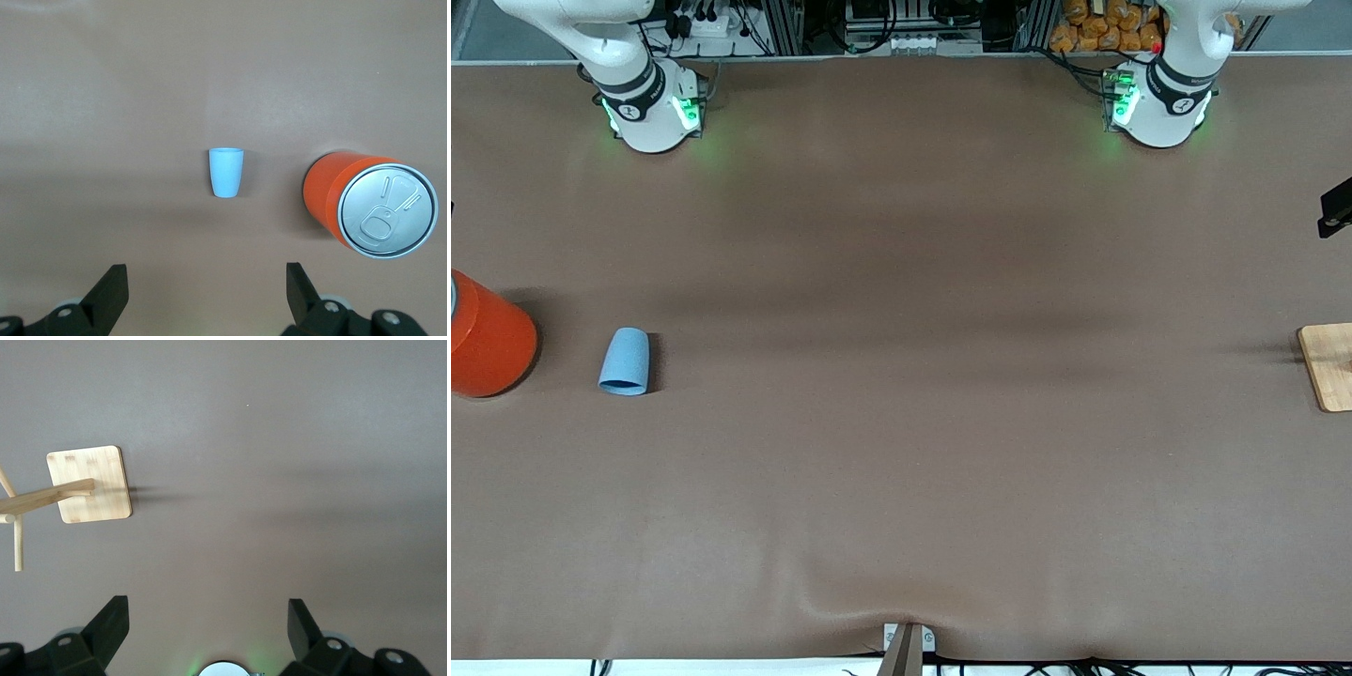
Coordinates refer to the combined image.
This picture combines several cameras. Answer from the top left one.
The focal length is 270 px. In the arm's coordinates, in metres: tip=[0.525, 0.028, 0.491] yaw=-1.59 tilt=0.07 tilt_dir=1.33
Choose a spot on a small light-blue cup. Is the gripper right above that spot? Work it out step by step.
Small light-blue cup: at (226, 172)
Where the gripper would land: (231, 175)
Gap right in the image ≈ -0.011 m
Gap up in the image ≈ 0.007 m
Image right, in the arm's axes = (cos(yaw), sin(yaw)) = (cos(-1.59), sin(-1.59)) = (-0.019, -1.000)
Image up, in the arm's axes = (-sin(yaw), cos(yaw)) = (1.000, -0.019)
Move = gap right * image right + gap up * image up = -0.011 * (-0.019, -1.000) + 0.007 * (1.000, -0.019) = (0.007, 0.011) m
Goal = tip + move = (0.525, 0.028) + (0.007, 0.011) = (0.532, 0.039) m
Distance to move = sqrt(0.007^2 + 0.011^2) = 0.013 m
Lined up (within 0.02 m)? 0.013 < 0.02, so yes
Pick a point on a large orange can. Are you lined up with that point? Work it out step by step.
Large orange can: at (363, 202)
Where the gripper would land: (231, 175)
Gap right in the image ≈ 0.227 m
Gap up in the image ≈ -0.029 m
Image right, in the arm's axes = (cos(yaw), sin(yaw)) = (cos(-1.59), sin(-1.59)) = (-0.019, -1.000)
Image up, in the arm's axes = (-sin(yaw), cos(yaw)) = (1.000, -0.019)
Move = gap right * image right + gap up * image up = 0.227 * (-0.019, -1.000) + (-0.029) * (1.000, -0.019) = (-0.033, -0.226) m
Goal = tip + move = (0.525, 0.028) + (-0.033, -0.226) = (0.492, -0.198) m
Distance to move = sqrt((-0.033)^2 + (-0.226)^2) = 0.228 m
Lined up (within 0.02 m)? 0.228 >= 0.02, so no
